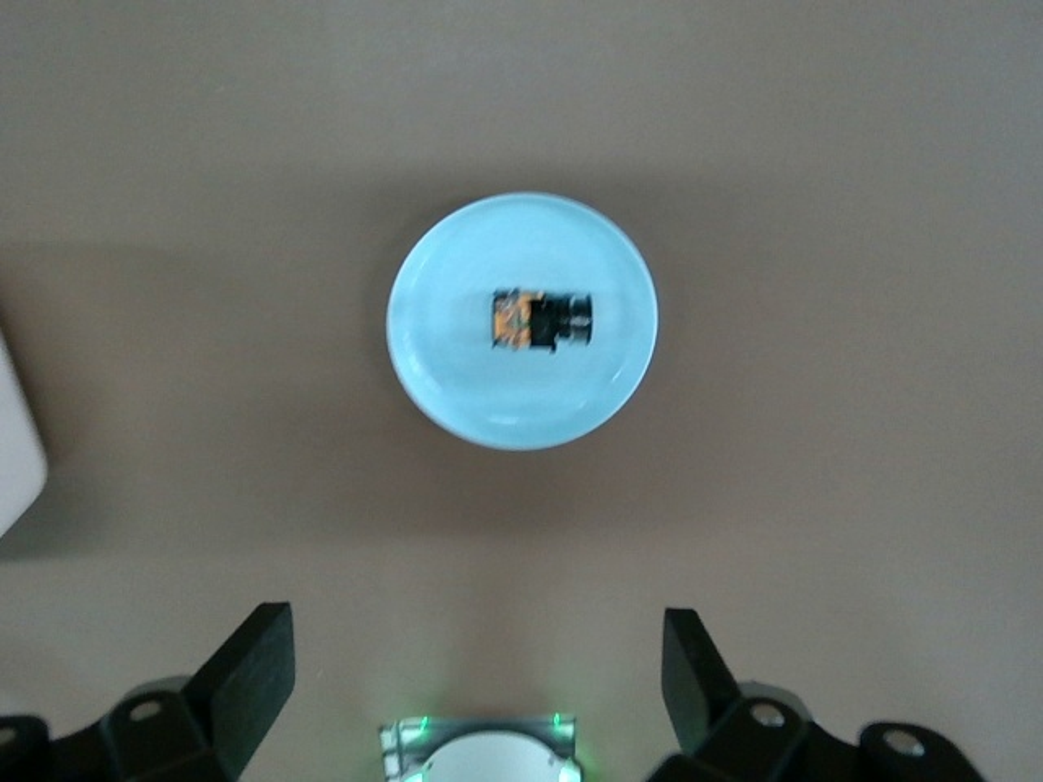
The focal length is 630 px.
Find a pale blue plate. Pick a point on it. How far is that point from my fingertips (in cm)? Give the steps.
Where the fingertips would meet: at (484, 623), depth ≈ 16.4 cm
Pale blue plate: at (501, 398), depth ≈ 47.2 cm
Forward = object depth - fingertip depth = 47.2 - 16.4 = 30.8 cm
Right of the fingertips ≈ -0.7 cm
Down from the fingertips ≈ -5.6 cm
Straight-line distance = sqrt(forward^2 + right^2 + down^2) = sqrt(30.8^2 + (-0.7)^2 + (-5.6)^2) = 31.3 cm
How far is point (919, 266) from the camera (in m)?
0.445
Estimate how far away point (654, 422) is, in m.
0.488
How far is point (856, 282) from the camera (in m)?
0.447
